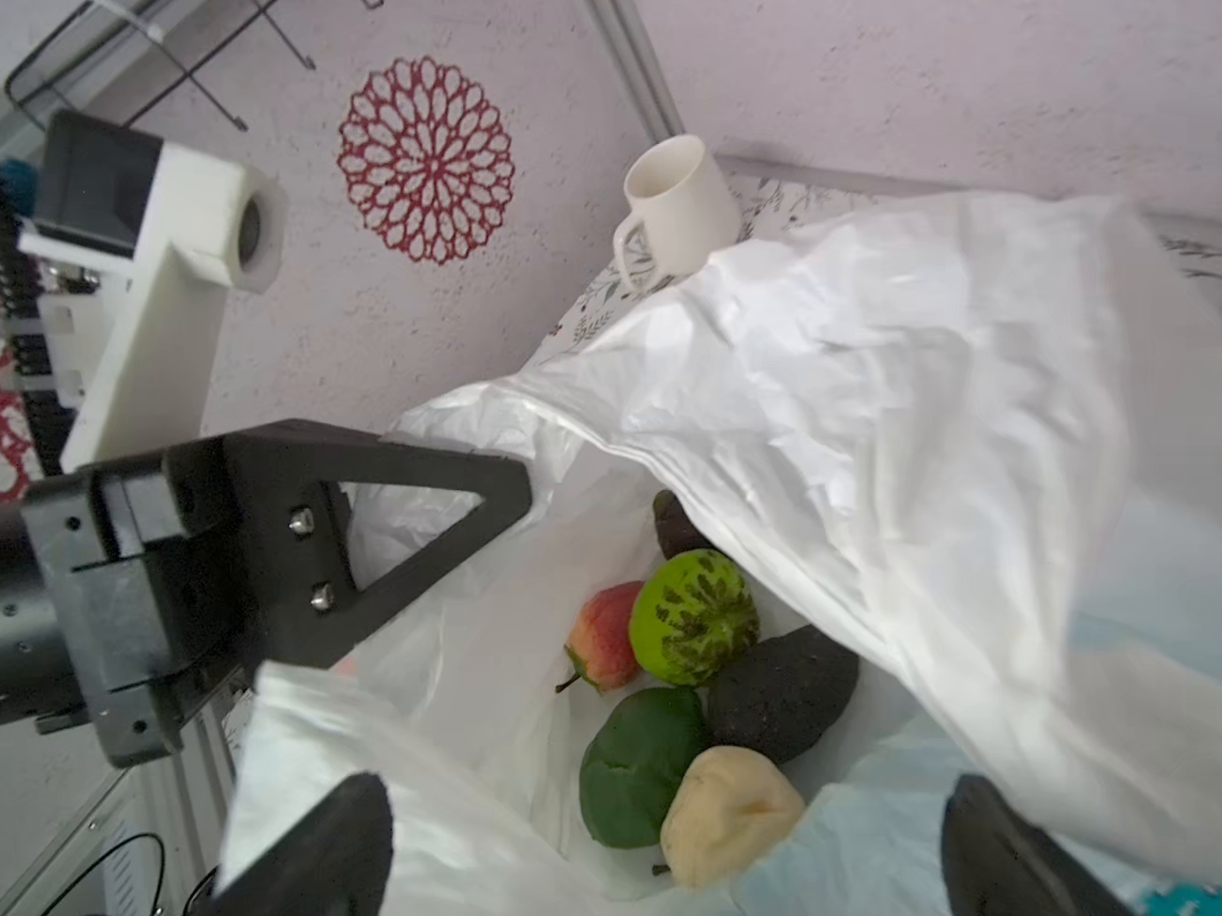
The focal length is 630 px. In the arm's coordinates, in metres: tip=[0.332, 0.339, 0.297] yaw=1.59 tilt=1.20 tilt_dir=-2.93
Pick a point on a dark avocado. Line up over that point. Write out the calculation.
Dark avocado: at (782, 694)
Going straight down, the gripper lands at: (873, 910)
Gap right in the image ≈ -0.042 m
Gap up in the image ≈ 0.095 m
Image right, in the arm's axes = (cos(yaw), sin(yaw)) = (cos(1.59), sin(1.59)) = (-0.019, 1.000)
Image up, in the arm's axes = (-sin(yaw), cos(yaw)) = (-1.000, -0.019)
Move = gap right × image right + gap up × image up = -0.042 × (-0.019, 1.000) + 0.095 × (-1.000, -0.019) = (-0.094, -0.044) m
Goal = tip + move = (0.332, 0.339) + (-0.094, -0.044) = (0.238, 0.295) m
Length of the move = √((-0.094)² + (-0.044)²) = 0.104 m
Lined up to begin with (within 0.02 m)? 0.104 ≥ 0.02, so no
